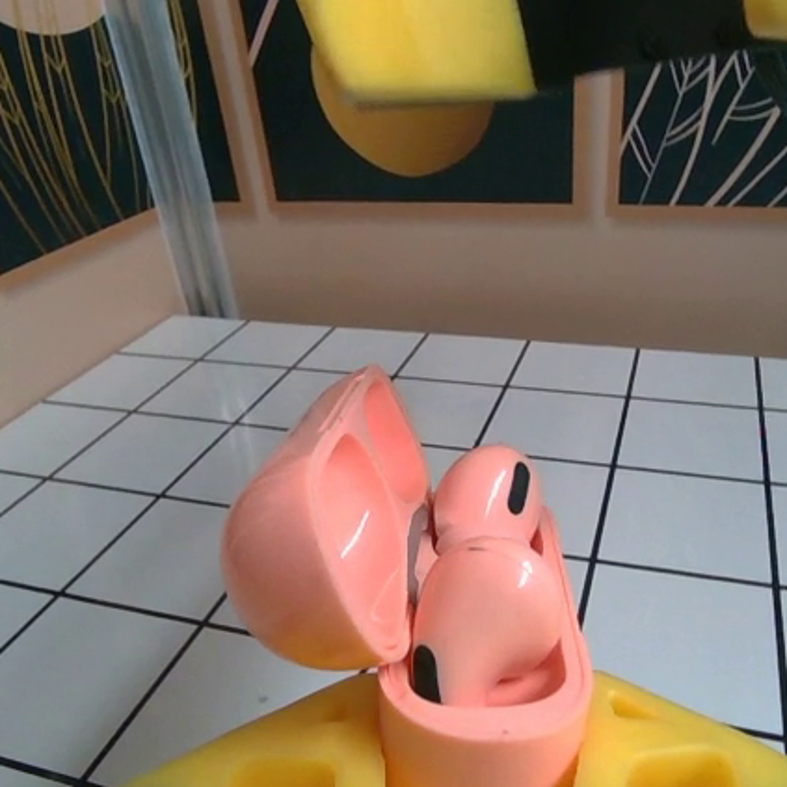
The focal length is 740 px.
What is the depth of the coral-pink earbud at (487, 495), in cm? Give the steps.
Real size ~ 1.5 cm
Edges: (434, 502), (539, 490)
Size in pixels = sqrt((539 - 434)**2 + (502 - 490)**2) = 106 px
Depth = focal length * real size / size in pixels = 740 * 1.5 / 106 = 10.5 cm
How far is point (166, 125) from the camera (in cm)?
73.2
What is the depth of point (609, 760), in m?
0.07
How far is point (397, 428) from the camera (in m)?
0.11
